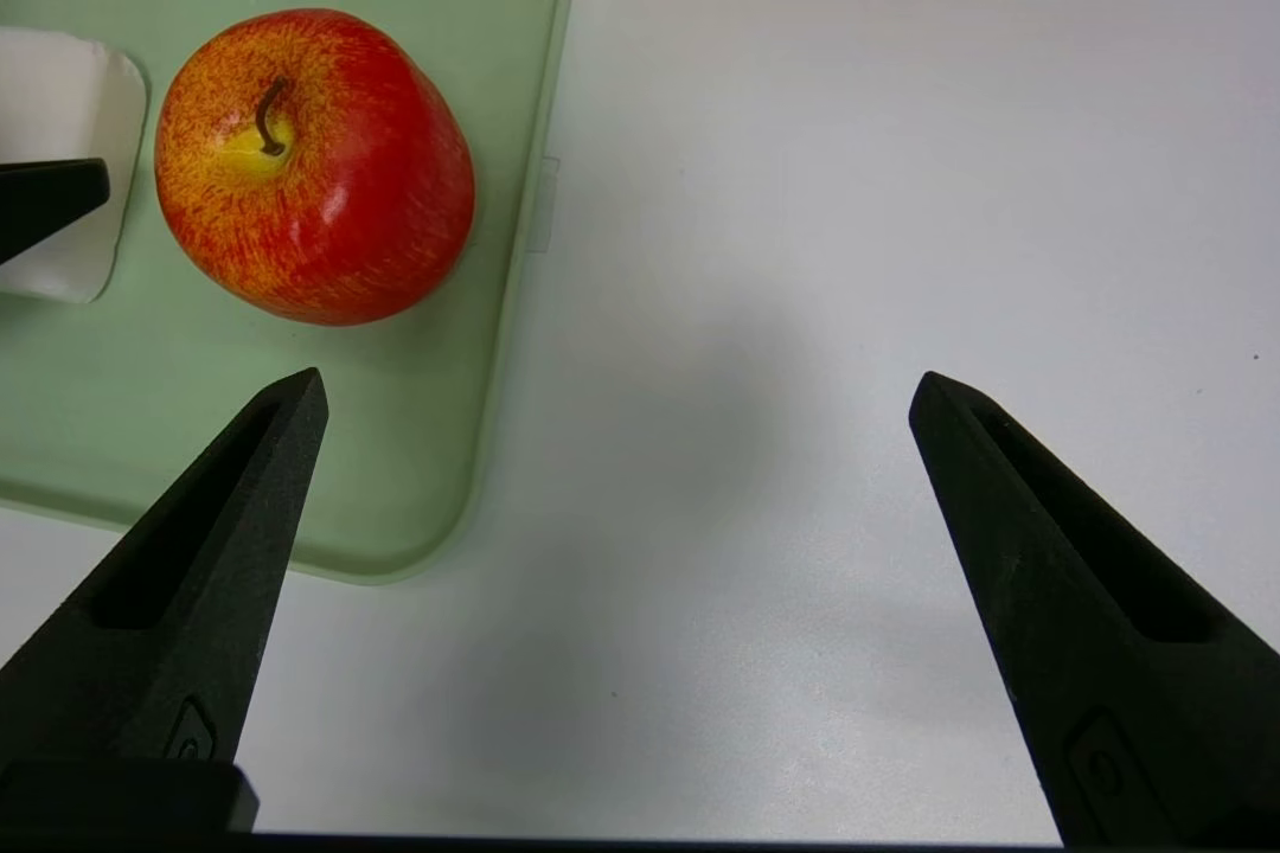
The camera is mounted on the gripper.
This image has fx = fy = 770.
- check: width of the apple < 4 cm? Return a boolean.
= False
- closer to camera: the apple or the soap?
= apple
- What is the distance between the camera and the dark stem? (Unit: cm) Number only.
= 19
